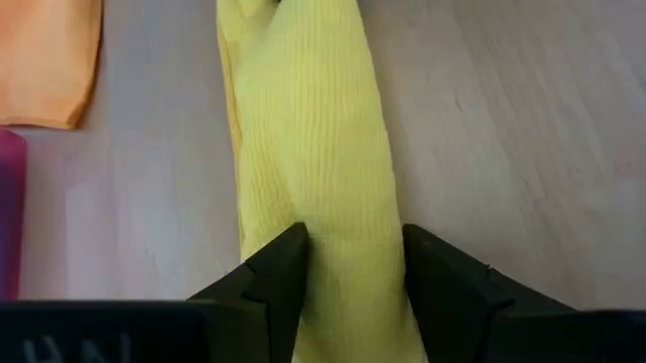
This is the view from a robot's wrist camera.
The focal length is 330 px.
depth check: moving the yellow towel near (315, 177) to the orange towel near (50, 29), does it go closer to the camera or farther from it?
farther

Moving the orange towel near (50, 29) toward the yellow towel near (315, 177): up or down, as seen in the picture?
down

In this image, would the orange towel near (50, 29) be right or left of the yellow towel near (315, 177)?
left

